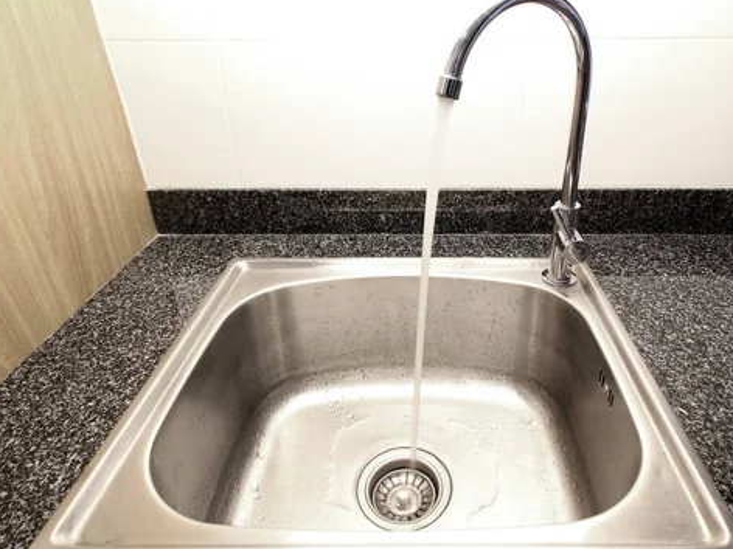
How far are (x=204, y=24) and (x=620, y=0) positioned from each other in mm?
677

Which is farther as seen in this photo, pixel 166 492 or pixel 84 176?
pixel 84 176

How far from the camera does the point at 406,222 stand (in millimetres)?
945

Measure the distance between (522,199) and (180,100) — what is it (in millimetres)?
656

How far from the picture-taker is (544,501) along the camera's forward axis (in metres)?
0.67

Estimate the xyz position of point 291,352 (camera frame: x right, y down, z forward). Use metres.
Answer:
(-0.13, 0.14, 0.87)

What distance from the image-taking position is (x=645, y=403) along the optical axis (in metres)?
0.55

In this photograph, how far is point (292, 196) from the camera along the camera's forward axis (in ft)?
3.10

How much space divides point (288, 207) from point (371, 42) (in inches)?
13.5

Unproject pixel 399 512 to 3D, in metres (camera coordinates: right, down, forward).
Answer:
(0.05, 0.35, 0.70)

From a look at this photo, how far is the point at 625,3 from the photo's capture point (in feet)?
2.40

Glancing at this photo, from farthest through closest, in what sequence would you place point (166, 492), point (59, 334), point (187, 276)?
point (187, 276) → point (59, 334) → point (166, 492)

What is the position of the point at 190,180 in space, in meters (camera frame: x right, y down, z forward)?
(-0.34, -0.18, 0.96)

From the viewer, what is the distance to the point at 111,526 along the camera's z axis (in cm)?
46

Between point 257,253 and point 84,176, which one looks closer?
point 84,176

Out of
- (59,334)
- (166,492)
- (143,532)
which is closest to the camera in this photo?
(143,532)

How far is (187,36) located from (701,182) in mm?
964

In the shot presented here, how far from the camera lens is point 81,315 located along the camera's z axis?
762 mm

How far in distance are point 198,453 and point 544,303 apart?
56cm

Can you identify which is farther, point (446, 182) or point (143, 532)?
point (446, 182)

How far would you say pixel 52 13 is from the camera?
72cm

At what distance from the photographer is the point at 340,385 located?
88 cm

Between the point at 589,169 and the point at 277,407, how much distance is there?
0.72 meters
